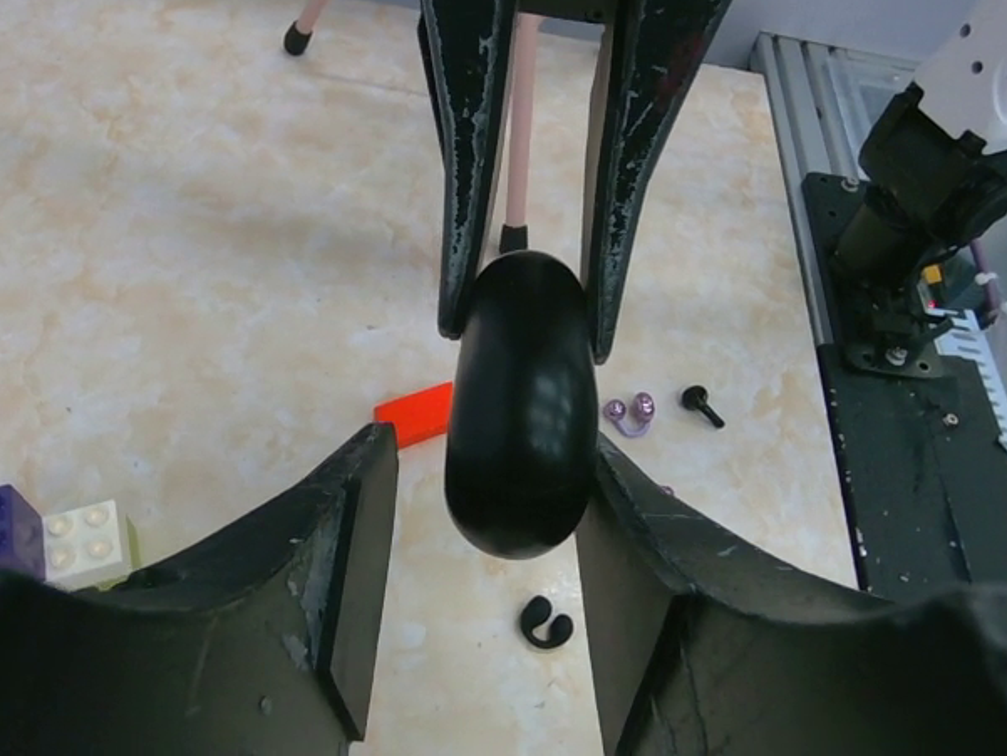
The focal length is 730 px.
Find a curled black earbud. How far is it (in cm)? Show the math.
Pixel: (537, 612)
Edge pixels: (523, 608), (564, 642)
Size in pixels = sqrt((564 - 523)^2 + (642 - 608)^2) = 53 px
Physical size: about 2.7 cm
Distance from the camera = focal length * physical size / size in pixels = 730 * 2.7 / 53 = 37.2 cm
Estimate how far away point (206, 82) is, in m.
0.587
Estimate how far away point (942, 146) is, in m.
0.425
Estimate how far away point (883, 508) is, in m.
0.437
